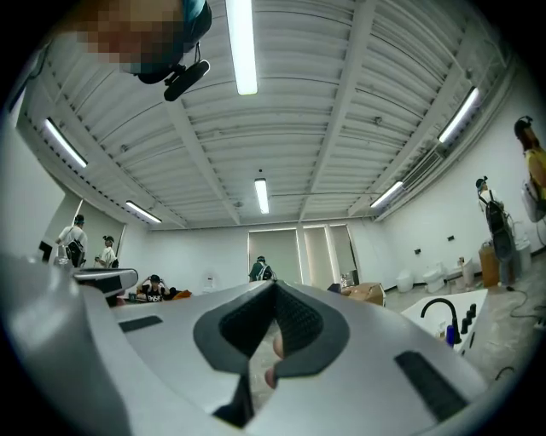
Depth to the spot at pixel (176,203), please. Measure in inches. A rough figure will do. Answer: It's about 116 in away.
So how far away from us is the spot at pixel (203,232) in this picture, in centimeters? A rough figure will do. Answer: Around 401 cm.
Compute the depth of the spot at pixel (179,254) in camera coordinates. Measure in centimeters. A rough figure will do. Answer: 362 cm, roughly.
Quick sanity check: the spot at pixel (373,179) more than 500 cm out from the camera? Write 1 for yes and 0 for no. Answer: 0
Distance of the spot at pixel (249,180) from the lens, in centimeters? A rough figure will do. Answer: About 257 cm from the camera.
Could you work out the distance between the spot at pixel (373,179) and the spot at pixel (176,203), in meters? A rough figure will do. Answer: Somewhere around 5.18 m.
